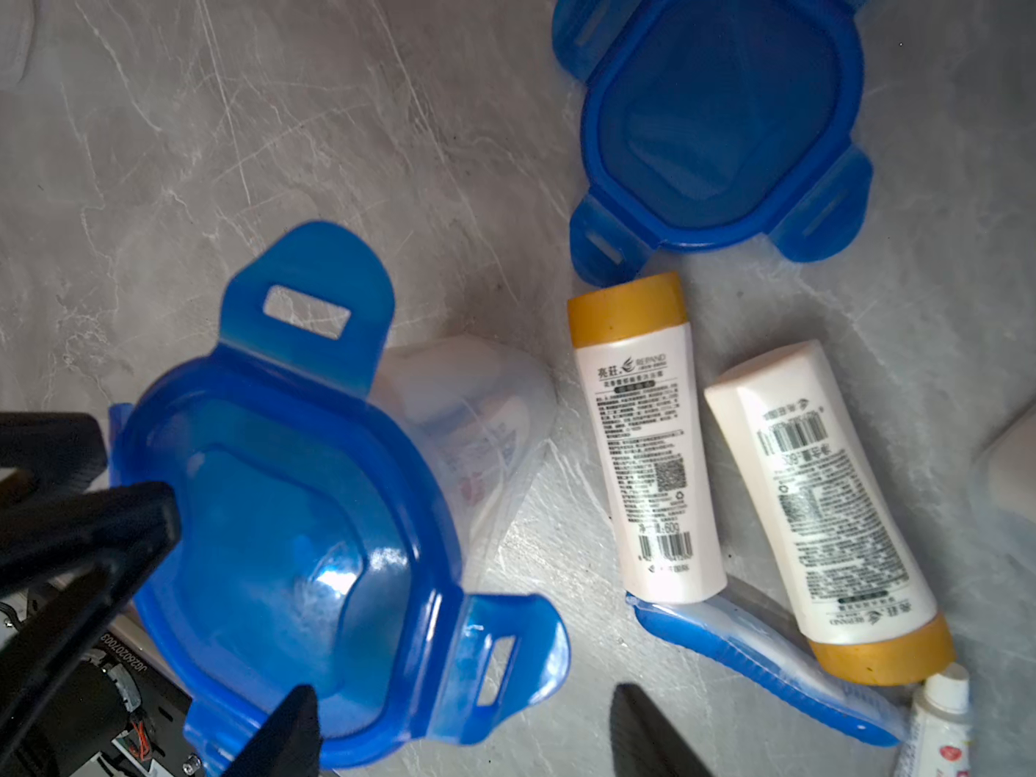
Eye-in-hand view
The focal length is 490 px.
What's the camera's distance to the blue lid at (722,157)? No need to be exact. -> 170 mm
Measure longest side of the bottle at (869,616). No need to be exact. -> 121 mm
